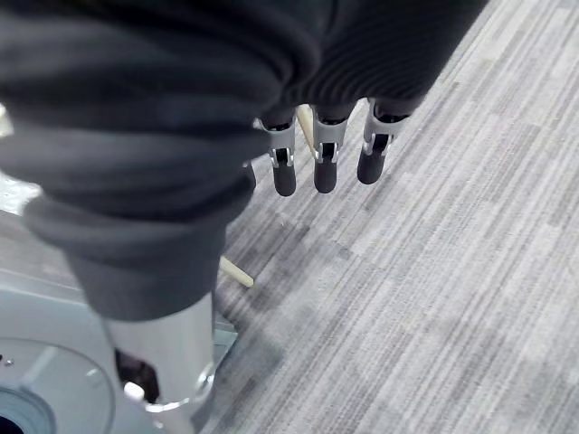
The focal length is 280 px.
**Question:** How far is the point at (109, 349) from the point at (571, 123)? Answer in centimetres.
**Answer:** Approximately 93.7cm

**Question:** Distance between the point at (338, 126) and the point at (489, 244) please
Answer in centimetres.
**Answer:** Approximately 55.7cm

**Question:** Now determine: the point at (489, 244) or the point at (493, 400), which is farther from the camera?
**Answer:** The point at (489, 244)

**Question:** Give me the depth of the point at (246, 173). Answer in centimetres.
**Answer:** Approximately 6.5cm

**Question:** Range to the point at (571, 136)? Answer in centimetres.
**Answer:** Approximately 58.0cm

**Question:** Compute the depth of the point at (109, 349) in camera coordinates. Answer in centimetres.
**Answer:** Approximately 35.2cm

**Question:** Tell me the distance between the point at (493, 400) and the point at (246, 173). Answer in centimetres.
**Answer:** Approximately 58.0cm

**Question:** Given the point at (338, 126) and the point at (571, 123), return the one closer to the camera.
**Answer:** The point at (338, 126)

